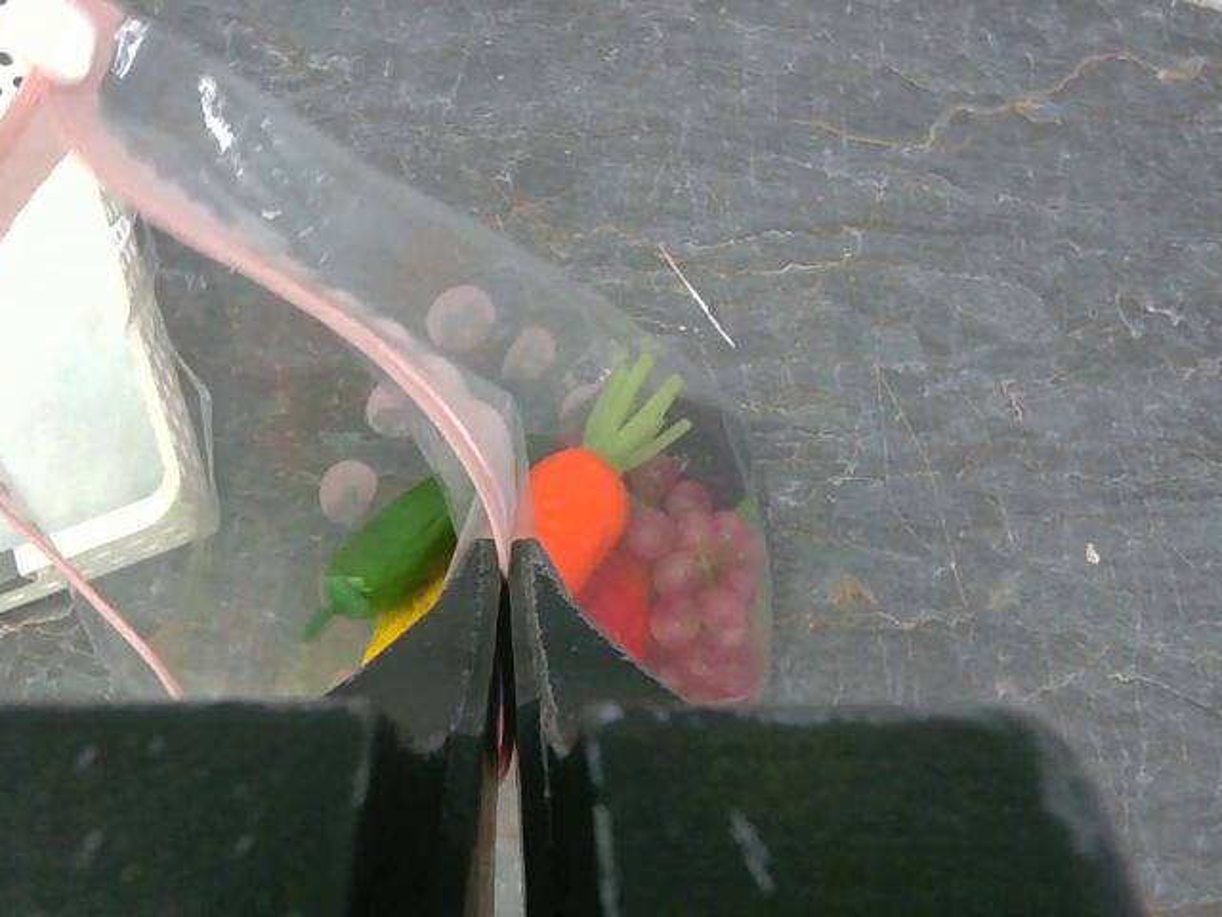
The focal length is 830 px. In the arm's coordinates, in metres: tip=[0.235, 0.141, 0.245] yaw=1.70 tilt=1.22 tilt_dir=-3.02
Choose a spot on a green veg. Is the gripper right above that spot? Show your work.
Green veg: at (390, 543)
Where the gripper would land: (499, 669)
Offset right in the image ≈ -0.040 m
Offset up in the image ≈ 0.035 m
Image right, in the arm's axes = (cos(yaw), sin(yaw)) = (cos(1.70), sin(1.70)) = (-0.129, 0.992)
Image up, in the arm's axes = (-sin(yaw), cos(yaw)) = (-0.992, -0.129)
Move = offset right × image right + offset up × image up = -0.040 × (-0.129, 0.992) + 0.035 × (-0.992, -0.129) = (-0.030, -0.044) m
New position = tip + move = (0.235, 0.141) + (-0.030, -0.044) = (0.205, 0.097) m
Length of the move = √((-0.030)² + (-0.044)²) = 0.053 m
Lined up (within 0.02 m)? 0.053 ≥ 0.02, so no
